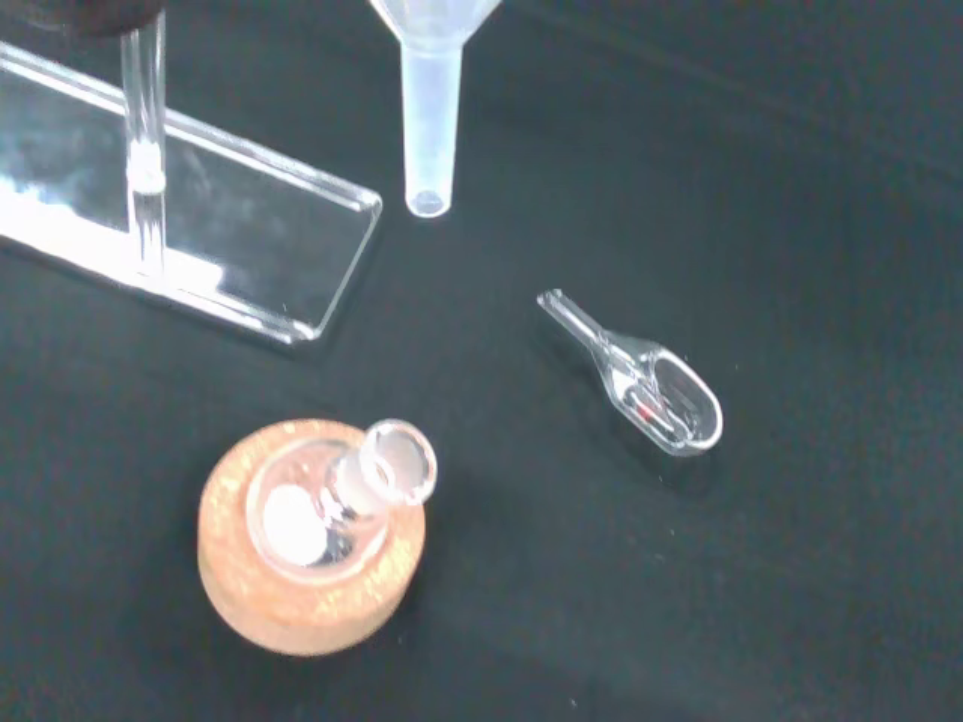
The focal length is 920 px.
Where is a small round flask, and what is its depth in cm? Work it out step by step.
Position in the image: (312, 515)
Opposite edges: (318, 421), (318, 653)
Size in the image = 653 - 421 = 232 px
True size ≈ 8.3 cm
Depth = focal length · true size / size in the image = 920 · 8.3 / 232 = 32.9 cm
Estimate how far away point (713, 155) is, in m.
0.564
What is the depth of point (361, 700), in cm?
32.6
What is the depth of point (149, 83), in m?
0.375
